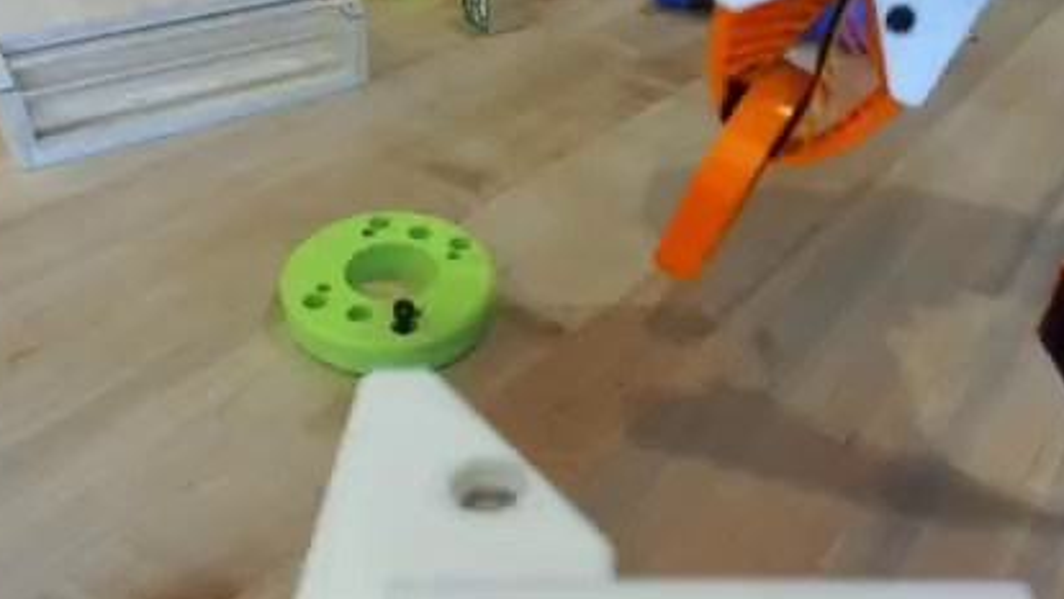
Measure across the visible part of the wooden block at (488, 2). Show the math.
Actual size ≈ 4.3 cm
Endpoints: (463, 2), (530, 2)
Size in the image = 530 − 463 = 67 px
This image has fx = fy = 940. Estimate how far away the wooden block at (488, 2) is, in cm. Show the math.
Distance from the camera = focal length × actual size / size in the image = 940 × 4.3 / 67 = 60.3 cm
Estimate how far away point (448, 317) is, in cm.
37.6
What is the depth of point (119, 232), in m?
0.42
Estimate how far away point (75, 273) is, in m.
0.40
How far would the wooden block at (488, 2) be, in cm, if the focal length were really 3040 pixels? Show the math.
Distance from the camera = focal length × actual size / size in the image = 3040 × 4.3 / 67 = 195.1 cm
